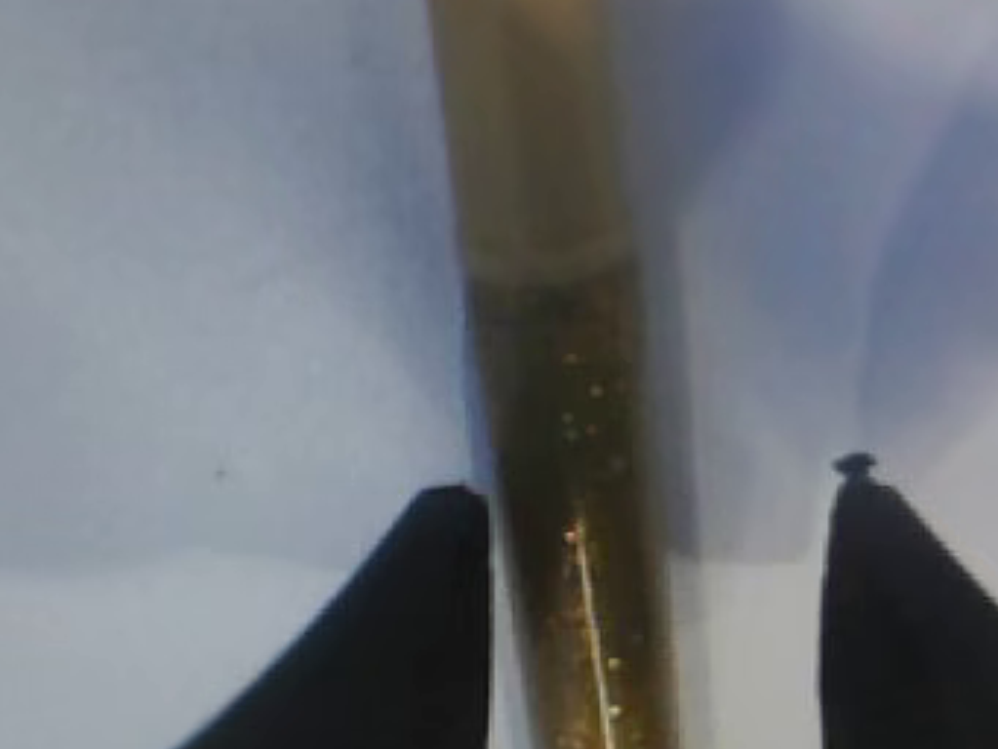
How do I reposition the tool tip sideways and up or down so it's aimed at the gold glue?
left 0.3 inches; up 0.6 inches
